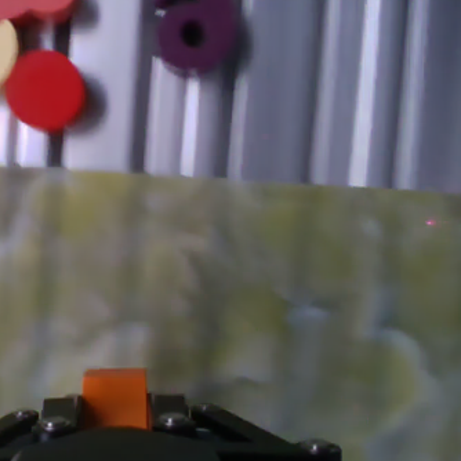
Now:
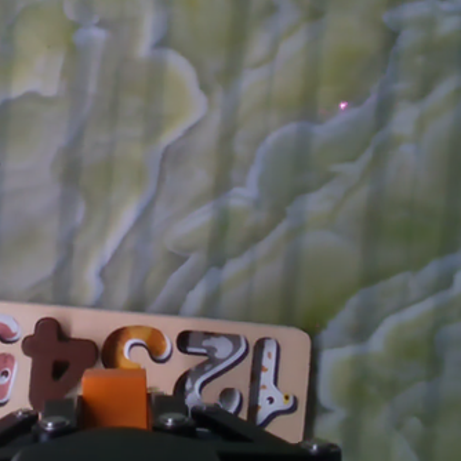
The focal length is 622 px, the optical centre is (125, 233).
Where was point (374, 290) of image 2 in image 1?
out of view
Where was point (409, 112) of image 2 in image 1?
out of view
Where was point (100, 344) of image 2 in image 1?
out of view
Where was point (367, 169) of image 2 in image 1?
out of view
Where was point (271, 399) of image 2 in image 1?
out of view
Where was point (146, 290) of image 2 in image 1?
out of view
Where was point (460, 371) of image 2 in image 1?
out of view
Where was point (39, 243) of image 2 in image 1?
out of view
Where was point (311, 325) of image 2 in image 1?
out of view
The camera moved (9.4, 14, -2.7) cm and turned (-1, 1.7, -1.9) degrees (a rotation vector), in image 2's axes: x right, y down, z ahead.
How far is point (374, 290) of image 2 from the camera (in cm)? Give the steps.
In image 1: out of view, so can't triangulate
Estimated depth ≈ 32.9 cm
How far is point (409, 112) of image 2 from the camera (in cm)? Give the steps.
In image 1: out of view, so can't triangulate
Estimated depth ≈ 32.6 cm
